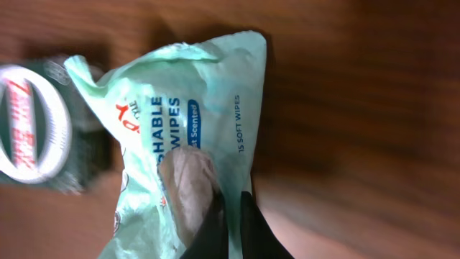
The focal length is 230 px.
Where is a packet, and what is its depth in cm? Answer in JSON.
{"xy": [54, 142], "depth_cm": 10.9}
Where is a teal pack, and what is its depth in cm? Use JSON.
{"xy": [180, 99], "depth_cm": 9.1}
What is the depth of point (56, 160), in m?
0.110
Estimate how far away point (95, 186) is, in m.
0.137
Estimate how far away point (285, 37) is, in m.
0.103
